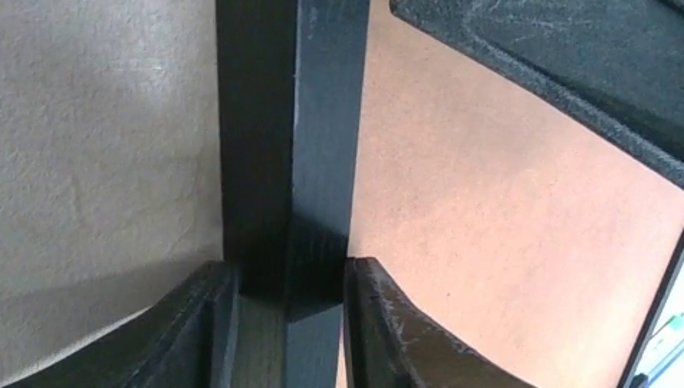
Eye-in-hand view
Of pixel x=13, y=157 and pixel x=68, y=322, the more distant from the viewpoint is pixel x=68, y=322.
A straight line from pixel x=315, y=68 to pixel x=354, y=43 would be 10 millimeters long.
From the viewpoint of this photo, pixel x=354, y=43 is 118 millimeters away.
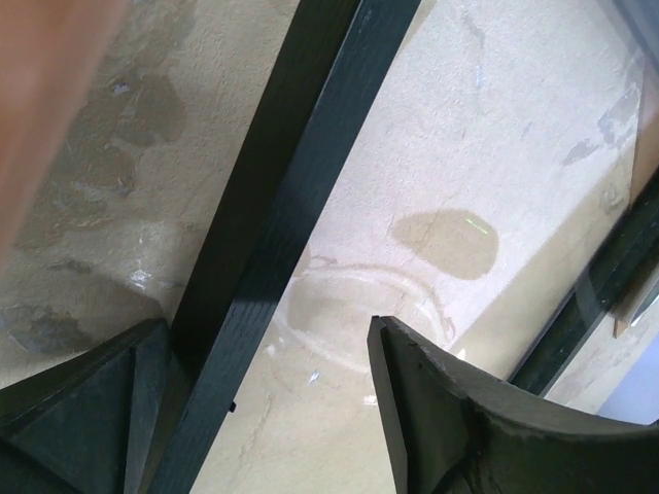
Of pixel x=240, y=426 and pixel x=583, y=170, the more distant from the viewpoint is pixel x=583, y=170.
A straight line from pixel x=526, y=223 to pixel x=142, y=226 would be 219 millimeters long.
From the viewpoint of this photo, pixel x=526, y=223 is 265 millimeters away.
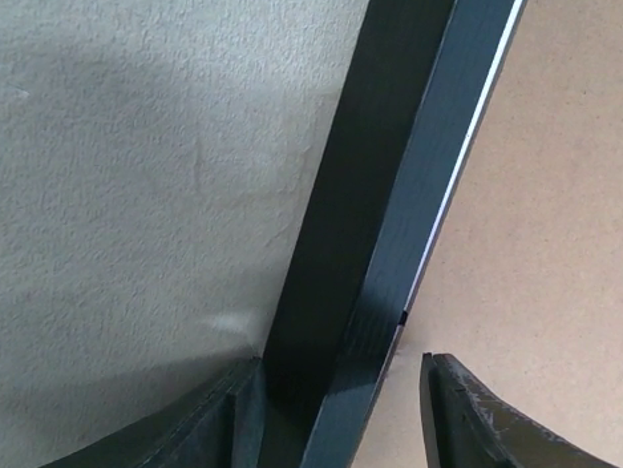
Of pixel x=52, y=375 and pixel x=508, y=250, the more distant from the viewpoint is pixel x=508, y=250.
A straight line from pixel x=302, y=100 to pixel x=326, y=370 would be 62 millimeters long.
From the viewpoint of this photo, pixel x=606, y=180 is 166 millimeters away.
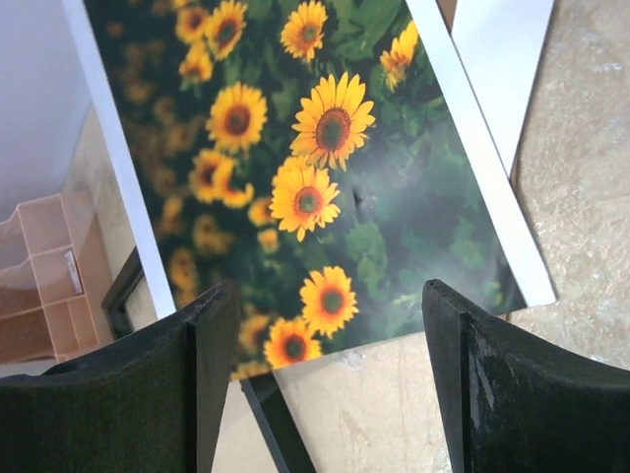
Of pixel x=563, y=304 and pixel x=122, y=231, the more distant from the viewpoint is pixel x=122, y=231.
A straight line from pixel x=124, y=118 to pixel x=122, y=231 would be 283 millimeters long.
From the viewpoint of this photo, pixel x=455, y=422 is 107 millimeters away.
